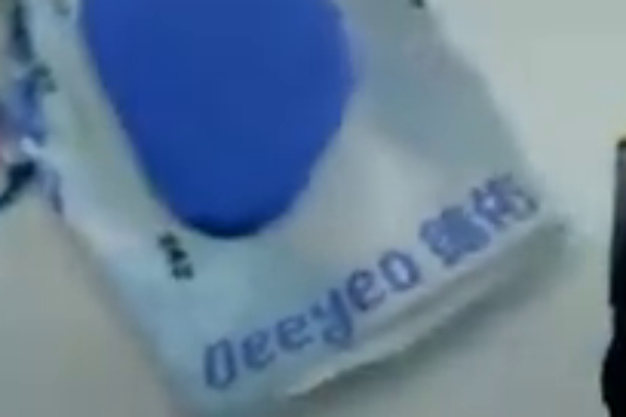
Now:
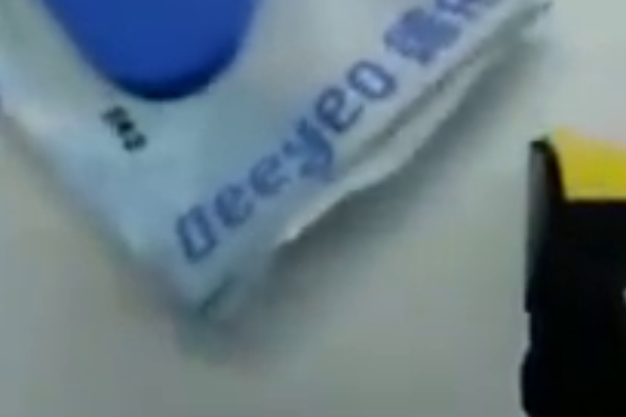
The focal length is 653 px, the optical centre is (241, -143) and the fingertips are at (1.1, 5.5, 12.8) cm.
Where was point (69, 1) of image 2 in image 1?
[144, 128]
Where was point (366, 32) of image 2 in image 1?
[407, 219]
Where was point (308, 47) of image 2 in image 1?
[354, 221]
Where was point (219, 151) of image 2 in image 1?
[256, 298]
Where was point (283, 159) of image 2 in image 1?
[310, 320]
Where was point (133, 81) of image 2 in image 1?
[190, 213]
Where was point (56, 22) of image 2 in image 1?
[128, 141]
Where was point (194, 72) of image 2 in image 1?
[247, 217]
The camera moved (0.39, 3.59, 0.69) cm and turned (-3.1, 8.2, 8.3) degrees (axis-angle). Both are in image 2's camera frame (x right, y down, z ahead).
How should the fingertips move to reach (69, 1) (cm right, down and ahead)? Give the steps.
In image 1: (144, 128)
Lens distortion: too large to triangulate
Depth ≈ 17.0 cm
Right of the camera ≈ -4.7 cm
Down from the camera ≈ 3.9 cm
Offset = (right, down, depth) − fingertips = (-4.7, 3.9, 17.0) − (1.1, 5.5, 12.8) = (-5.8, -1.6, 4.2) cm
If I closed now, would that point be between the fingertips? no
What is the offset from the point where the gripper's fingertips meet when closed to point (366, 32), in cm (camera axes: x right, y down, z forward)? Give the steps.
In image 1: (407, 219)
Lens distortion: too large to triangulate
Depth ≈ 13.9 cm
Right of the camera ≈ 2.8 cm
Down from the camera ≈ 3.9 cm
Offset = (right, down, depth) − fingertips = (2.8, 3.9, 13.9) − (1.1, 5.5, 12.8) = (1.7, -1.6, 1.1) cm
If I closed now, would that point be between the fingertips? maybe
